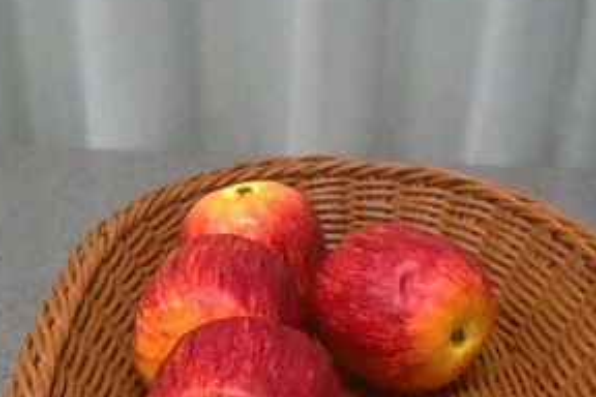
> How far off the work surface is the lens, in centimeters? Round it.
22 cm
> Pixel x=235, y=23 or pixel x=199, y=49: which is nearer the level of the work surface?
Pixel x=199, y=49
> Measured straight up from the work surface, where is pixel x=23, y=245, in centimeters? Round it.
0 cm
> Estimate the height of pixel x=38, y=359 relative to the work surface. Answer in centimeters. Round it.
6 cm
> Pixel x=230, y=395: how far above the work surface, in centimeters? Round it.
8 cm
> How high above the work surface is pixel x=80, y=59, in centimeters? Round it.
7 cm
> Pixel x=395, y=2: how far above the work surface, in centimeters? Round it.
11 cm
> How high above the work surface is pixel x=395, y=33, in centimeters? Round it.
9 cm
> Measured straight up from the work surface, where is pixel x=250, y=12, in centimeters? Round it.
10 cm
